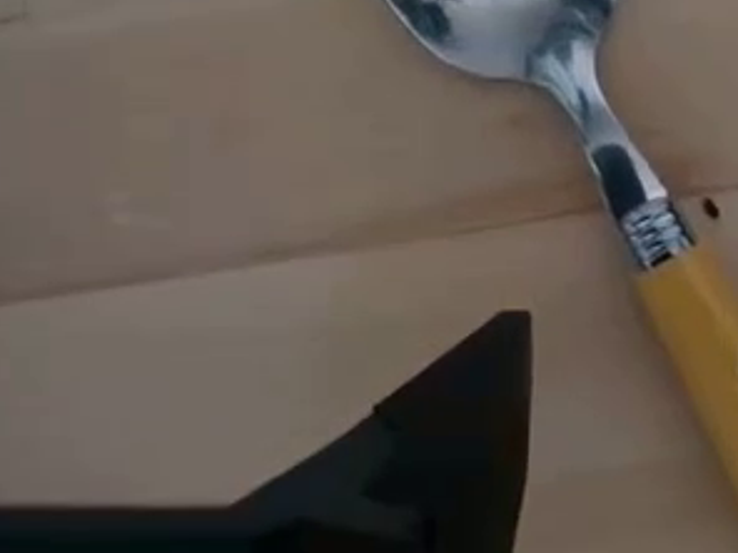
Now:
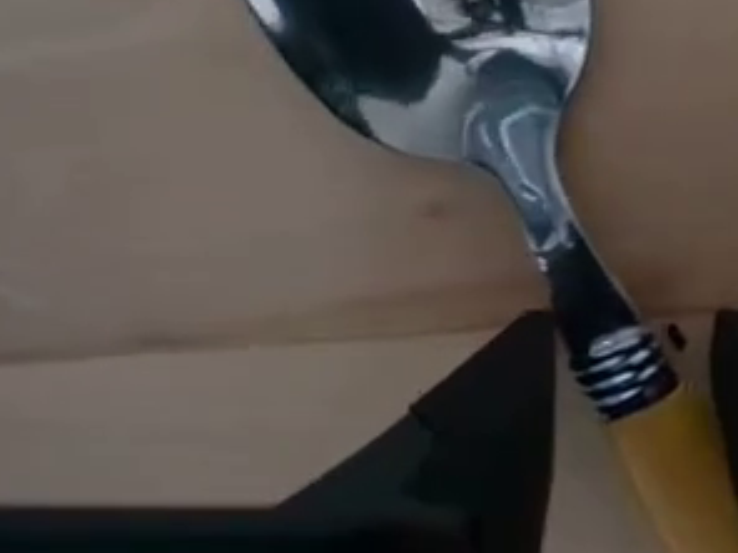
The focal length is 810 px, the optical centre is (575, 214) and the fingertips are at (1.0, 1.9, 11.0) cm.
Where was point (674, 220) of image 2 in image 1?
[697, 120]
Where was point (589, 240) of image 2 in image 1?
[628, 138]
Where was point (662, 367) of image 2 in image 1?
[686, 228]
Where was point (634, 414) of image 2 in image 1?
[660, 265]
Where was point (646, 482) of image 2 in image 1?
[666, 326]
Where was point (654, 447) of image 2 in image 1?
[672, 295]
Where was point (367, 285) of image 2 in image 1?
[454, 188]
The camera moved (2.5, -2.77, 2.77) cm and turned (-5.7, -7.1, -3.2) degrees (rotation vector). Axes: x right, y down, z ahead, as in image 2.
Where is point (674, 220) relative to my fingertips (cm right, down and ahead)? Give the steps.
Match in image 1: (697, 120)
Lens distortion: small
With the camera's turn undone = (697, 120) rotated by (5.7, 7.1, 3.2) degrees = (813, 43)
Shift in y = 43 − 220 = -177 px
Pixels from centre = 43 − 214 = -171 px
Depth = (focal length × move down − pixels from centre × move ahead) ÷ shift = (810 × (-2.77) − (-171) × 2.77) ÷ (-177) = (-2243.7 − (-473.67)) ÷ (-177) = -1770.03 ÷ (-177) = 10.0 cm
Right of the camera = (x − centre x) × depth ÷ focal length = (674 − 575) × 10.0 ÷ 810 = 1.2 cm
Down from the camera = (y − centre y) × depth ÷ focal length = (220 − 214) × 10.0 ÷ 810 = 0.1 cm
Offset = (right, down, depth) − fingertips = (1.2, 0.1, 10.0) − (1.0, 1.9, 11.0) = (0.2, -1.8, -1.0) cm
Would closing now pinch that exact spot? no
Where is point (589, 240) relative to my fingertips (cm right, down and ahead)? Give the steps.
Match in image 1: (628, 138)
Lens distortion: small
With the camera's turn undone = (628, 138) rotated by (5.7, 7.1, 3.2) degrees = (738, 60)
Shift in y = 60 − 240 = -180 px
Pixels from centre = 60 − 214 = -154 px
Depth = (focal length × move down − pixels from centre × move ahead) ÷ shift = (810 × (-2.77) − (-154) × 2.77) ÷ (-180) = (-2243.7 − (-426.58)) ÷ (-180) = -1817.12 ÷ (-180) = 10.1 cm
Right of the camera = (x − centre x) × depth ÷ focal length = (589 − 575) × 10.1 ÷ 810 = 0.2 cm
Down from the camera = (y − centre y) × depth ÷ focal length = (240 − 214) × 10.1 ÷ 810 = 0.3 cm
Offset = (right, down, depth) − fingertips = (0.2, 0.3, 10.1) − (1.0, 1.9, 11.0) = (-0.8, -1.6, -0.9) cm
Would closing now pinch that exact spot? maybe
